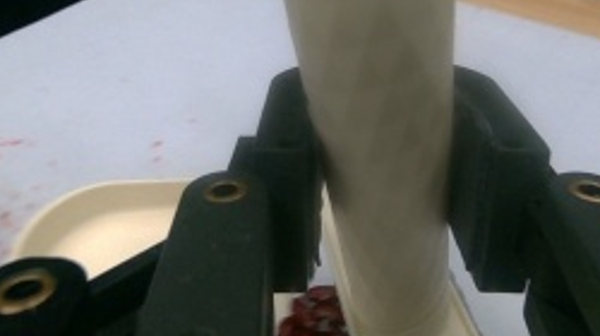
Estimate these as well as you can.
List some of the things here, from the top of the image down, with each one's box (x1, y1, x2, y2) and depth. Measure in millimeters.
dark red bean: [307, 286, 338, 302]; 203 mm
dark red bean: [290, 298, 317, 329]; 198 mm

